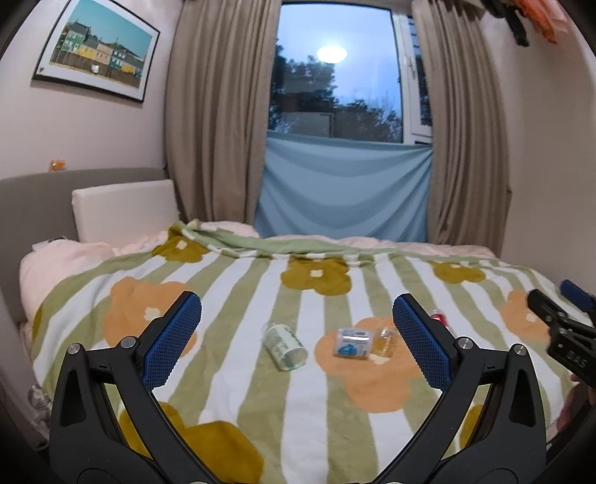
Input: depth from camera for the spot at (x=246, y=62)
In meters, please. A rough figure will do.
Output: 0.98 meters
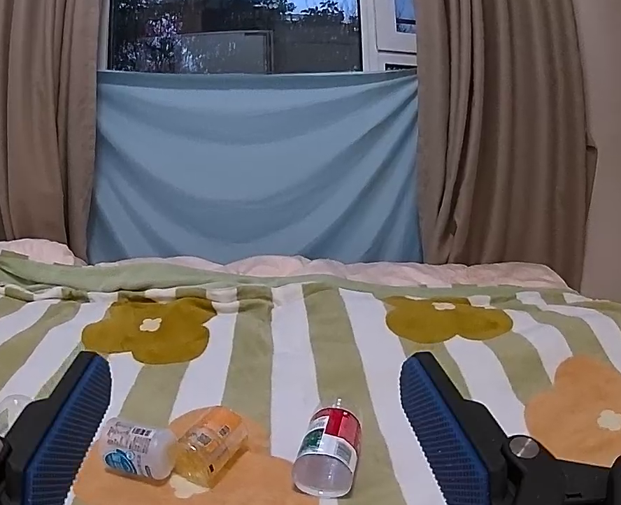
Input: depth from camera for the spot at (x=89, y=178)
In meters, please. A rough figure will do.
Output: 1.18 meters
